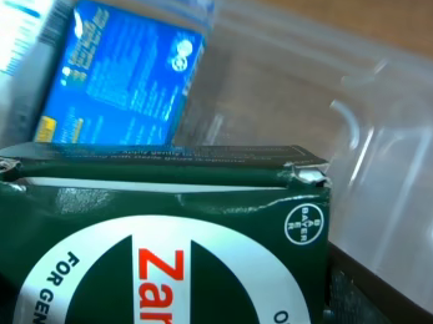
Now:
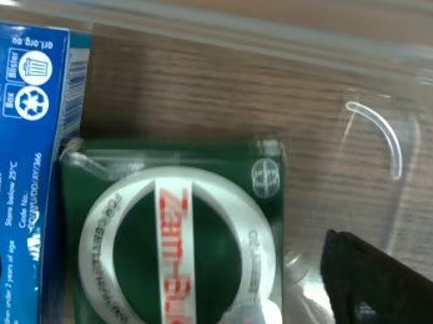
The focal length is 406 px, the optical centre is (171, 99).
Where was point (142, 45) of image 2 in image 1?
[229, 54]
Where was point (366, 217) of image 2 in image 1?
[334, 169]
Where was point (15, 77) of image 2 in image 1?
[175, 50]
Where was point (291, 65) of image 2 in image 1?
[305, 78]
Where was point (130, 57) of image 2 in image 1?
[221, 59]
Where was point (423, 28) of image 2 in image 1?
[379, 71]
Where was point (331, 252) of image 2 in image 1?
on the gripper
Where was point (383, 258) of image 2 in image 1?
on the gripper
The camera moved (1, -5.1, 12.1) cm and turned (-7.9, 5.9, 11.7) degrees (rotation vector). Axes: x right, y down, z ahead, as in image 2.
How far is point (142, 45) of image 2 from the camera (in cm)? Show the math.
Same point in image 1: (229, 54)
Lens distortion: small
With the camera's turn undone = (229, 54) rotated by (7.9, -5.9, -11.7) degrees = (172, -10)
Parallax in y = -10 − 45 = -55 px
Pixels from centre = -10 − 99 = -109 px
Depth = (focal length × move down − pixels from centre × move ahead) / parallax = (406 × (-5.1) − (-109) × 12.1) / (-55) = (-2070.6 − (-1318.9)) / (-55) = -751.7 / (-55) = 13.7 cm
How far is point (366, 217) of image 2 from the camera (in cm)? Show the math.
Same point in image 1: (334, 169)
Lens distortion: small
With the camera's turn undone = (334, 169) rotated by (7.9, -5.9, -11.7) degrees = (291, 83)
Parallax in y = 83 − 217 = -134 px
Pixels from centre = 83 − 99 = -16 px
Depth = (focal length × move down − pixels from centre × move ahead) / parallax = (406 × (-5.1) − (-16) × 12.1) / (-134) = (-2070.6 − (-193.6)) / (-134) = -1877 / (-134) = 14.0 cm
